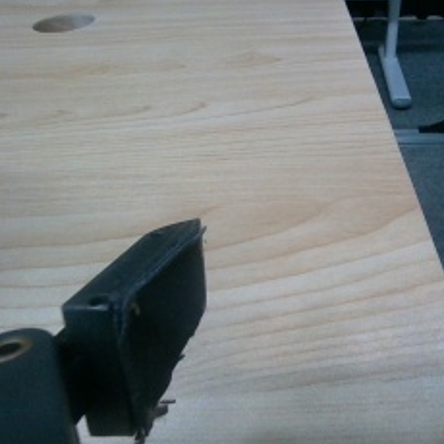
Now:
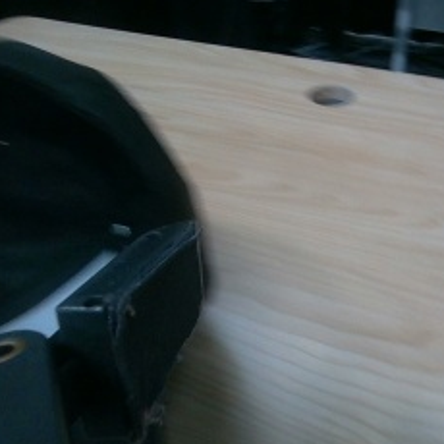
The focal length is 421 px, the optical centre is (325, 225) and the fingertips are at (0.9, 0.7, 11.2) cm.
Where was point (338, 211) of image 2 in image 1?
[73, 123]
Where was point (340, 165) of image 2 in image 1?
[76, 80]
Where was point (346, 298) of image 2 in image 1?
[89, 207]
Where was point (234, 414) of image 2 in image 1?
out of view
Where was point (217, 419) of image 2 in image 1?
out of view
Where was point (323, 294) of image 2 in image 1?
[54, 212]
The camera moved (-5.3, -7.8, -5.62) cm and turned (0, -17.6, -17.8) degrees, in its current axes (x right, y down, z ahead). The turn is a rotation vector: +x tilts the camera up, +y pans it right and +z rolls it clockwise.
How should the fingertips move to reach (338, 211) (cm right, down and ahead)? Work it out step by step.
Match in image 1: (73, 123)
Lens distortion: small
Corrected for the turn = (73, 123) rotated by (0, 17.6, 17.8) degrees = (260, 88)
Shift in y = 88 - 211 = -123 px
Pixels from centre = 88 - 225 = -137 px
Depth = (focal length × move down - pixels from centre × move ahead) / shift = (421 × (-7.8) - (-137) × (-5.62)) / (-123) = (-3283.8 - 769.94) / (-123) = -4053.74 / (-123) = 33.0 cm
Right of the camera = (x - centre x) × depth / focal length = (338 - 325) × 33.0 / 421 = 1.0 cm
Down from the camera = (y - centre y) × depth / focal length = (211 - 225) × 33.0 / 421 = -1.1 cm
From the fingertips = (right, down, depth) - fingertips = (1.0, -1.1, 33.0) - (0.9, 0.7, 11.2) = (0.1, -1.8, 21.8) cm
Between the fingers? no
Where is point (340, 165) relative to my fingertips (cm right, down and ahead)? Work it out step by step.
Match in image 1: (76, 80)
Lens distortion: small
Corrected for the turn = (76, 80) rotated by (0, 17.6, 17.8) degrees = (274, 51)
Shift in y = 51 - 165 = -114 px
Pixels from centre = 51 - 225 = -174 px
Depth = (focal length × move down - pixels from centre × move ahead) / shift = (421 × (-7.8) - (-174) × (-5.62)) / (-114) = (-3283.8 - 977.88) / (-114) = -4261.68 / (-114) = 37.4 cm
Right of the camera = (x - centre x) × depth / focal length = (340 - 325) × 37.4 / 421 = 1.3 cm
Down from the camera = (y - centre y) × depth / focal length = (165 - 225) × 37.4 / 421 = -5.3 cm
From the fingertips = (right, down, depth) - fingertips = (1.3, -5.3, 37.4) - (0.9, 0.7, 11.2) = (0.4, -6.0, 26.2) cm
Between the fingers? no
